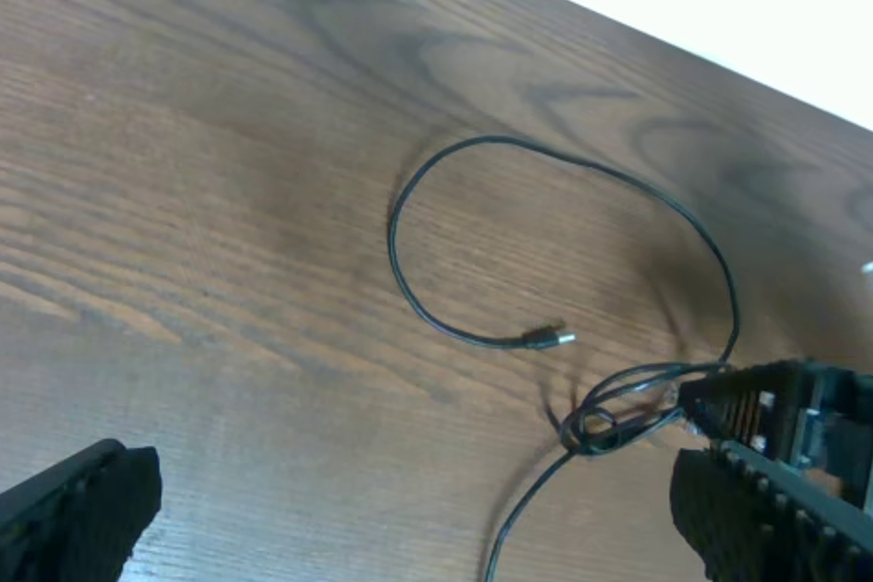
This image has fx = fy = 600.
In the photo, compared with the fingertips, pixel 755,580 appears lower.
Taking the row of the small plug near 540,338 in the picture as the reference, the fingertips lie below it.
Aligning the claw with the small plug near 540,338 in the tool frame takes 86 mm right and 166 mm down.
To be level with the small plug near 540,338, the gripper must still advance 295 mm.
